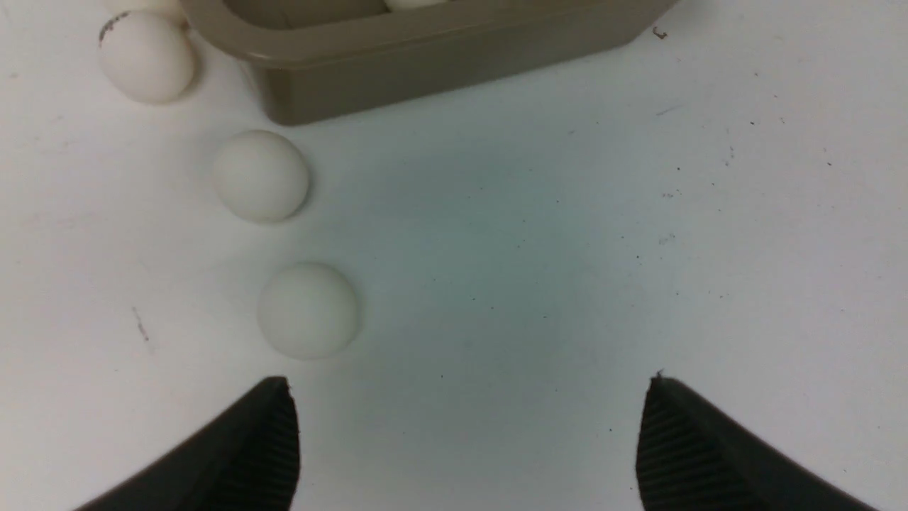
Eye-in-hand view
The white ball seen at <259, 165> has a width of 4 cm.
